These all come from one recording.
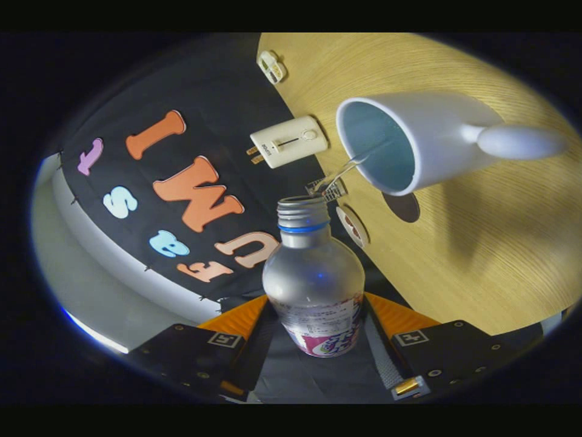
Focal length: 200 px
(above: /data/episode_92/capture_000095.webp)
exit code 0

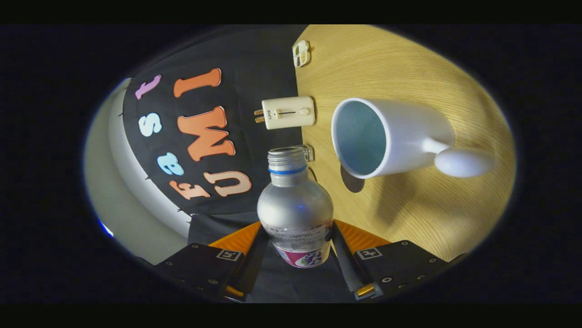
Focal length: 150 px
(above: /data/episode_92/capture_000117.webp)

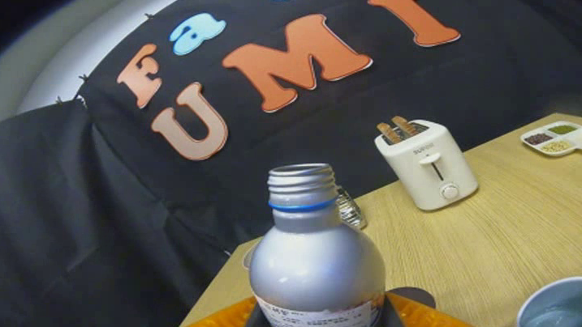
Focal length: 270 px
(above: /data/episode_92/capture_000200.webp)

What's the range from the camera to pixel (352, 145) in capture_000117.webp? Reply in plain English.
Pixel (352, 145) in capture_000117.webp appears at a camera distance of 0.144 meters.

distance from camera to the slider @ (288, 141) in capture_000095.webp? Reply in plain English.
The photo places the slider @ (288, 141) in capture_000095.webp at a depth of 0.413 meters.

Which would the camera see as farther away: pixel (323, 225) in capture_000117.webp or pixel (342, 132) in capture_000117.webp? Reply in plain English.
Of the pair pixel (323, 225) in capture_000117.webp and pixel (342, 132) in capture_000117.webp, the one farther out is pixel (342, 132) in capture_000117.webp.

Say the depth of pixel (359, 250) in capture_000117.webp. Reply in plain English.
Measured from the camera, pixel (359, 250) in capture_000117.webp is 0.068 meters away.

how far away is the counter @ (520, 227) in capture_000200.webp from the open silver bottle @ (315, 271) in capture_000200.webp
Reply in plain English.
The 3D distance between the open silver bottle @ (315, 271) in capture_000200.webp and the counter @ (520, 227) in capture_000200.webp comes to 0.334 meters.

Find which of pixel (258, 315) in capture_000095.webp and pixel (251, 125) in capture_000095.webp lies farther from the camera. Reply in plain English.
Out of pixel (258, 315) in capture_000095.webp and pixel (251, 125) in capture_000095.webp, the one further from the camera is pixel (251, 125) in capture_000095.webp.

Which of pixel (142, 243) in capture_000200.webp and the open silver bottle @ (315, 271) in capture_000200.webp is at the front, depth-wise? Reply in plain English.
Between the open silver bottle @ (315, 271) in capture_000200.webp and pixel (142, 243) in capture_000200.webp, the nearer to the camera turns out to be the open silver bottle @ (315, 271) in capture_000200.webp.

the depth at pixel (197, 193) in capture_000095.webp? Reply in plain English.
The estimated depth of pixel (197, 193) in capture_000095.webp from the camera is 0.801 meters.

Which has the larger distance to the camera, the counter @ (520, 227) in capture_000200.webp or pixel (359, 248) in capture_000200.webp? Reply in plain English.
Checking the counter @ (520, 227) in capture_000200.webp against pixel (359, 248) in capture_000200.webp, the farther from the camera turns out to be the counter @ (520, 227) in capture_000200.webp.

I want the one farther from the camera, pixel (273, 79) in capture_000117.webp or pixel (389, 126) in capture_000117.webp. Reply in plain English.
Between pixel (273, 79) in capture_000117.webp and pixel (389, 126) in capture_000117.webp, the more distant from the lens is pixel (273, 79) in capture_000117.webp.

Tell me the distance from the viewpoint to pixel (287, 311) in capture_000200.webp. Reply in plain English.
The distance between the camera and pixel (287, 311) in capture_000200.webp comes out to 0.096 meters.

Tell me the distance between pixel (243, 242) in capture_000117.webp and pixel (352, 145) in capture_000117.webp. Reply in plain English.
The segment joining pixel (243, 242) in capture_000117.webp and pixel (352, 145) in capture_000117.webp has a length of 0.142 meters.

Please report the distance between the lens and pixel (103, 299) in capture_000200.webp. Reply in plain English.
The z-distance from the camera to pixel (103, 299) in capture_000200.webp is 0.740 meters.

